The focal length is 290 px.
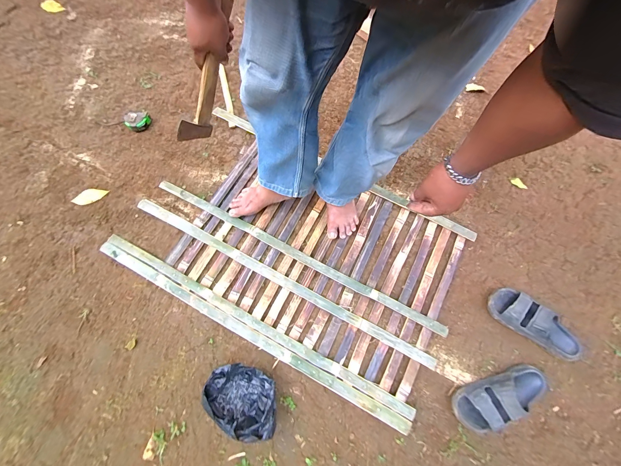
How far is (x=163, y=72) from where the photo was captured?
45.42 inches

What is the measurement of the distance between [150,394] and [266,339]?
349mm

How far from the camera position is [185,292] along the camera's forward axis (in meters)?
0.87

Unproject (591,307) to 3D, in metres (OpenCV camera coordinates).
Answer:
(0.907, 0.240, 0.925)

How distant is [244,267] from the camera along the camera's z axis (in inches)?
35.71

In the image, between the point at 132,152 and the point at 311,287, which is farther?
the point at 132,152

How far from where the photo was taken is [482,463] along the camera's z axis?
2.509 ft

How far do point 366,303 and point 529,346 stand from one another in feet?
1.68

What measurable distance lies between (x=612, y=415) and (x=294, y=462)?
0.92 meters

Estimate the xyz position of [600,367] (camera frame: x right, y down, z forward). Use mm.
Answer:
(868, 402, 857)

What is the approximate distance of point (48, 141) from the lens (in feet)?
3.40

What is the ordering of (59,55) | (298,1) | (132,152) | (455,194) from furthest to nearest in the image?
(59,55)
(132,152)
(455,194)
(298,1)

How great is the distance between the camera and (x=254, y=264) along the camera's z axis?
2.950ft

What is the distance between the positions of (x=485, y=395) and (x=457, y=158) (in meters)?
0.67

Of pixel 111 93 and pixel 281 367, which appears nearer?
pixel 281 367

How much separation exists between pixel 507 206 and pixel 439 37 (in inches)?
33.98

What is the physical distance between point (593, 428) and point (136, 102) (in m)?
1.83

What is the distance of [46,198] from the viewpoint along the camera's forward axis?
97.5 cm

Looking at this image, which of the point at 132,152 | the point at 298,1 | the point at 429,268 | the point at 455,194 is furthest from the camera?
the point at 132,152

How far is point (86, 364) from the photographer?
818 mm

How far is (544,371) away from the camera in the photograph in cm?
84.7

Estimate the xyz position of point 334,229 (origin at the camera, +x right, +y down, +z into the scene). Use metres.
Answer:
(0.076, -0.013, 0.926)

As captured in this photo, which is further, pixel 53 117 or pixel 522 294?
pixel 53 117
